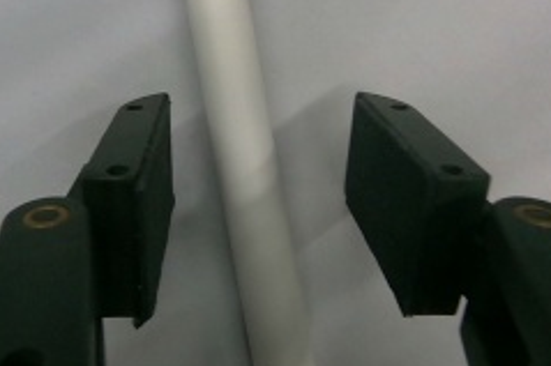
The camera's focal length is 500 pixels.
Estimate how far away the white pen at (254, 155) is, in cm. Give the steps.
Real span ≈ 1.2 cm
Edge pixels: (218, 162), (275, 151)
Apparent span = sqrt((275 - 218)^2 + (162 - 151)^2) = 58 px
Depth = focal length * real span / apparent span = 500 * 1.2 / 58 = 10.3 cm
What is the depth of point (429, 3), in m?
0.114
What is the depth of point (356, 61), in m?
0.114
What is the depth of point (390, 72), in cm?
11.4
